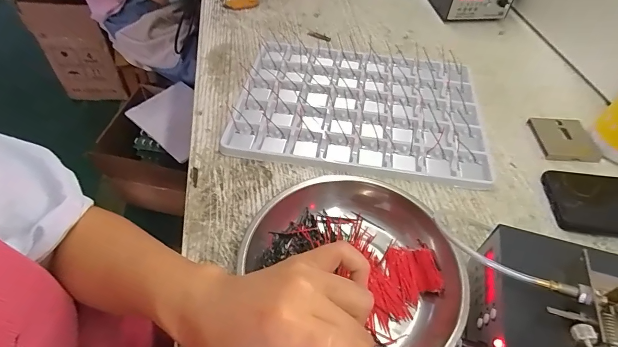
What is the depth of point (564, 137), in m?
0.45
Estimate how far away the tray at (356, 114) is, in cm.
47.5
